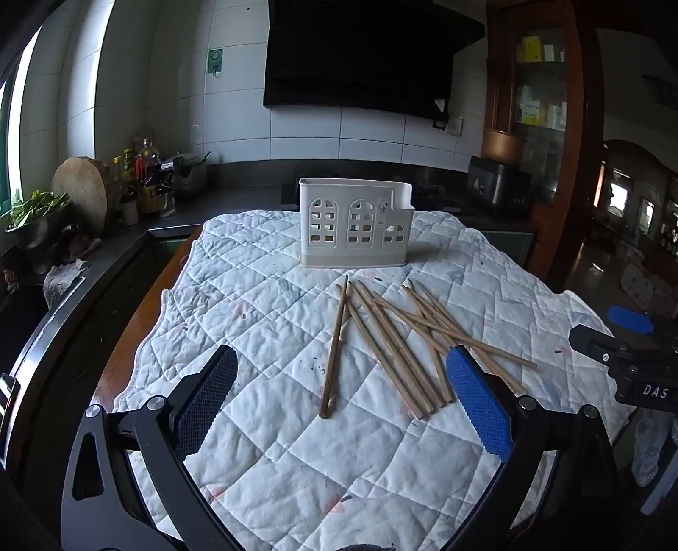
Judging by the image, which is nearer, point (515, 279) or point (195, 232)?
point (515, 279)

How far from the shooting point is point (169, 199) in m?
0.735

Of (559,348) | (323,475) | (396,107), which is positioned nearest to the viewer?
(323,475)

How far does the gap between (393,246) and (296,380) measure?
28.6cm

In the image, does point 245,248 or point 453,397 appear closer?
point 453,397

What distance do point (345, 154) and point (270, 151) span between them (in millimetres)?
357

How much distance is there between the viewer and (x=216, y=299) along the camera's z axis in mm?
348

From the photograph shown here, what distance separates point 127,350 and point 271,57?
1.139m

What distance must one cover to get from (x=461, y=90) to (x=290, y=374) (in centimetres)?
153.2

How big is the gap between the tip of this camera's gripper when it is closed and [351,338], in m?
0.175

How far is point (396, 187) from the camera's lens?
17.61 inches

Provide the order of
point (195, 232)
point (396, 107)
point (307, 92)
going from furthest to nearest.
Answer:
point (396, 107) > point (307, 92) > point (195, 232)

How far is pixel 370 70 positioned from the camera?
2.900ft

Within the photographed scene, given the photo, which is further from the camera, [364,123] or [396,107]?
[364,123]

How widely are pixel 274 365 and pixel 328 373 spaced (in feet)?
0.192

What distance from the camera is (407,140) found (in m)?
1.173

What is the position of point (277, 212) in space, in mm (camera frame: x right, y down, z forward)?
(-178, -167, 689)

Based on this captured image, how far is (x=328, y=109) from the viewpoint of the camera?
3.381 ft

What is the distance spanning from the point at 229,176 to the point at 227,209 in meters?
0.389

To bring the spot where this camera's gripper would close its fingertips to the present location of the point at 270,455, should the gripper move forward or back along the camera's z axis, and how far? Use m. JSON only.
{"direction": "forward", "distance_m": 0.042}

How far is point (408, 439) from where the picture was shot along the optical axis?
0.624ft

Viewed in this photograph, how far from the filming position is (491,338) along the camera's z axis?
1.000 ft

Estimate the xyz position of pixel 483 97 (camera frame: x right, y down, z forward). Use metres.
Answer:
(0.809, -1.014, 1.081)

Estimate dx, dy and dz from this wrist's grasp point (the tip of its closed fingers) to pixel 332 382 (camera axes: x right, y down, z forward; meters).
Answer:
(-0.010, 0.073, 0.115)

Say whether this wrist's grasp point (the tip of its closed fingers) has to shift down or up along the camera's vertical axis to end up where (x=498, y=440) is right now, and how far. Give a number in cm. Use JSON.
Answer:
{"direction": "down", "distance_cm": 1.7}

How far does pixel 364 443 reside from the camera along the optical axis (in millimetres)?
186

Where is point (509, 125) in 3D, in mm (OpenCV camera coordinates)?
(900, -799, 1018)
